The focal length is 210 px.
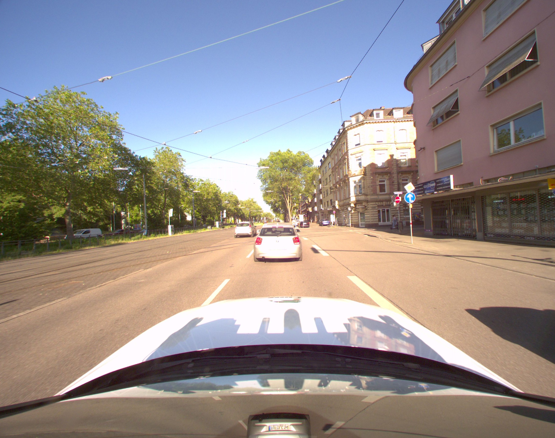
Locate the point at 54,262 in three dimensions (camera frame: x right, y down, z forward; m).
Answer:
(-9.92, 1.94, 9.09)

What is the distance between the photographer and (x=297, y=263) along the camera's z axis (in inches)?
277

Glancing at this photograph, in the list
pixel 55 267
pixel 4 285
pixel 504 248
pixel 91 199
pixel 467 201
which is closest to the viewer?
pixel 4 285

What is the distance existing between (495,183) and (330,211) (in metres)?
35.5

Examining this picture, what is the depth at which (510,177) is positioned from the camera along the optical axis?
10235 mm

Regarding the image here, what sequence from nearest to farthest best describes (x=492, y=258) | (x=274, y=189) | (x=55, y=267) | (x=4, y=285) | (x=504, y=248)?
(x=4, y=285) < (x=492, y=258) < (x=55, y=267) < (x=504, y=248) < (x=274, y=189)

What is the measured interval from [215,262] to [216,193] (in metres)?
63.9

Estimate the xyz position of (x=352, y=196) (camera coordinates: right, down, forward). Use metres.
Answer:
(10.71, -3.26, 31.39)

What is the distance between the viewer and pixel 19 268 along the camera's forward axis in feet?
27.0

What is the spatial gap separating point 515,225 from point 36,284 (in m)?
18.4

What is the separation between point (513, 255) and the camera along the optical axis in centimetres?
734

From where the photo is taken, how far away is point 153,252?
1086 centimetres

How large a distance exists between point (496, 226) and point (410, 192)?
4671 millimetres

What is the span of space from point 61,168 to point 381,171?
128 ft

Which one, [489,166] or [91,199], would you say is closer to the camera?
[489,166]

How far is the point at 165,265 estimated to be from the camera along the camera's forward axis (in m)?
7.29

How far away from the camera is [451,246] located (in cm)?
1006

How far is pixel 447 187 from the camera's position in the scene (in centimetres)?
1236

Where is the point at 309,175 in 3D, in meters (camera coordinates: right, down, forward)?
(6.09, -8.89, 44.45)

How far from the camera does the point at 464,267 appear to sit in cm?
630

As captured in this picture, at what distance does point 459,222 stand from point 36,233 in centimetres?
3568

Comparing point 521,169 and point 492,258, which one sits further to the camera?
point 521,169

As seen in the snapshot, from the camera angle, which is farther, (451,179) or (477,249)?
(451,179)
